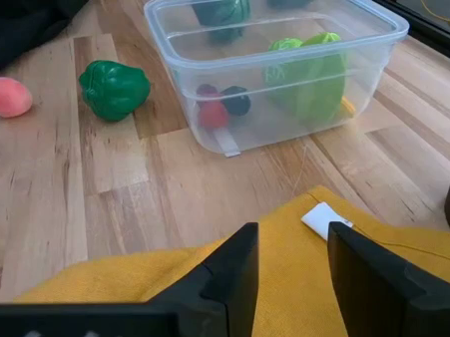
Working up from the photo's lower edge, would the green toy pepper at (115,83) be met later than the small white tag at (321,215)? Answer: yes
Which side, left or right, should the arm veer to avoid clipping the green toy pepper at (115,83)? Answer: right
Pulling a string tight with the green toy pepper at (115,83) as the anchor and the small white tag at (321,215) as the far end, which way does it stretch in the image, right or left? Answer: right
